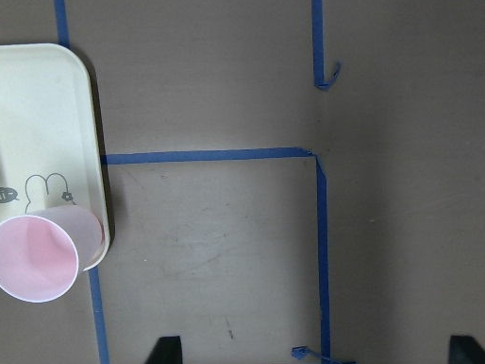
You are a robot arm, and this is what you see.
<question>Need the left-right offset of the pink IKEA cup wrt the fingertips. I need it in inches. No need to be exact. Digits only. Use signs: + is left.</question>
<answer>+10</answer>
<question>So how far away from us is the pink IKEA cup in this picture (inches)? No need to be exact. Digits only.</question>
<answer>17</answer>
